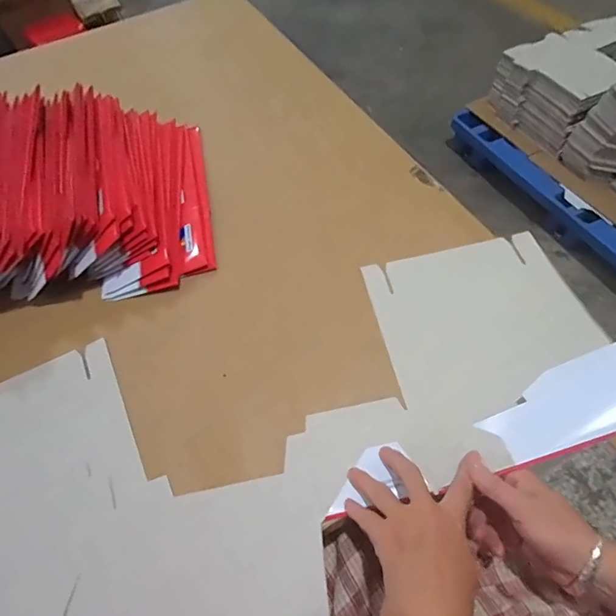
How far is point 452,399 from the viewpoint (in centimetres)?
48.4

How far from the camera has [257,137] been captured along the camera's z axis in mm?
742

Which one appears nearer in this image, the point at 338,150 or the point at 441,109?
the point at 338,150

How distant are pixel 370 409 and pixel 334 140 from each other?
455 millimetres

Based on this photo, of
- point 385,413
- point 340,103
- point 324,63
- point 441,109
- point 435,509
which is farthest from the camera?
point 324,63

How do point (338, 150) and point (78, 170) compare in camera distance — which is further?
point (338, 150)

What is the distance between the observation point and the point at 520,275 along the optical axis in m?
0.554

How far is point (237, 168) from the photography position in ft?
2.333

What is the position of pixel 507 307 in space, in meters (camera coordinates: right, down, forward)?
(0.249, -0.001, 0.539)

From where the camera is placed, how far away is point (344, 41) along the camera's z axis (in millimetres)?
2023

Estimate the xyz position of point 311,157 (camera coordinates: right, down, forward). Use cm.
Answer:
(0.6, -24.4, 70.1)

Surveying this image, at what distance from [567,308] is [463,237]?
16.1 cm

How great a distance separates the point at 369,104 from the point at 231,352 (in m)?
1.835

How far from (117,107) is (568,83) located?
1.364 meters

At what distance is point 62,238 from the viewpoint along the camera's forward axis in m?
0.555

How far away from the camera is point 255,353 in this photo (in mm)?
598

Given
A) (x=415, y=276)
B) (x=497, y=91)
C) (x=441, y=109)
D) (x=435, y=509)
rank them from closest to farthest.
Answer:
1. (x=435, y=509)
2. (x=415, y=276)
3. (x=497, y=91)
4. (x=441, y=109)

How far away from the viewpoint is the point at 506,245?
1.902 feet

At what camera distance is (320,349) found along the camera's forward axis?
2.070ft

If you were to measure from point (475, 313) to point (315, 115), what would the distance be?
449 mm

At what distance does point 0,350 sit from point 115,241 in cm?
22.2

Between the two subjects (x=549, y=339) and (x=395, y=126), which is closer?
(x=549, y=339)

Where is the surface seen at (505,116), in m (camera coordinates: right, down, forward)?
(0.737, -0.714, 1.609)
